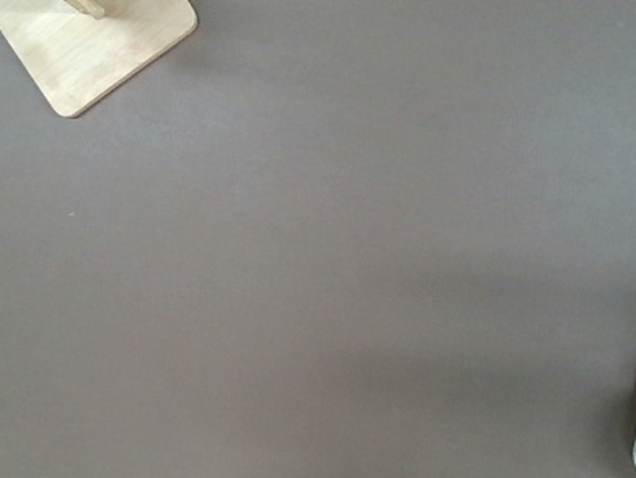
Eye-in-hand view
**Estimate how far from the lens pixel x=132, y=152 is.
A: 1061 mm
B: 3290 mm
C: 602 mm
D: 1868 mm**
C

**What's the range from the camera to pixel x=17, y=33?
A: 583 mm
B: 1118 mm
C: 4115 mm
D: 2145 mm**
A

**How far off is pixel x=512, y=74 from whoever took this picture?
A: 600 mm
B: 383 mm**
A

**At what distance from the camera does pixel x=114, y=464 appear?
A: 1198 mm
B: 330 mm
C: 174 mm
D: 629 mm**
D

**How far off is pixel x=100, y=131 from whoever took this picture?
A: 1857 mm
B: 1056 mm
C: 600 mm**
C

